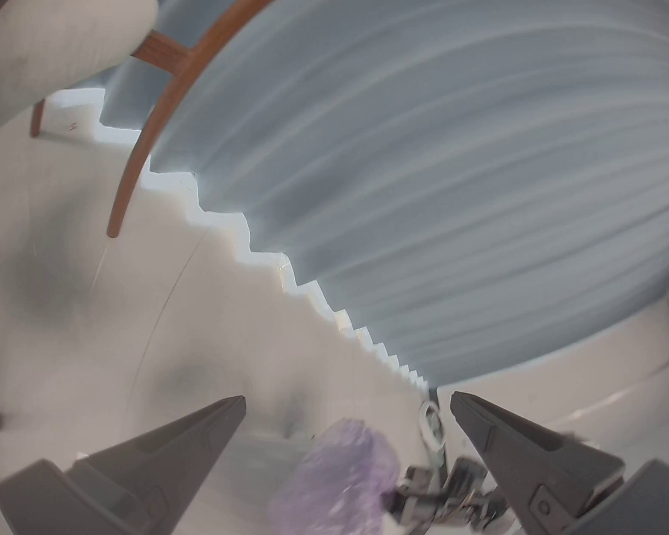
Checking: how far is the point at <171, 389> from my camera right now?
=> It's 344 mm away.
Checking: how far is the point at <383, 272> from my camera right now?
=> It's 809 mm away.
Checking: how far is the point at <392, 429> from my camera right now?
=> It's 1026 mm away.
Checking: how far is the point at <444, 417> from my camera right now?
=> It's 1678 mm away.
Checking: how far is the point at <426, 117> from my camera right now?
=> It's 440 mm away.
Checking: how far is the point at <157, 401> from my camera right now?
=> It's 309 mm away.
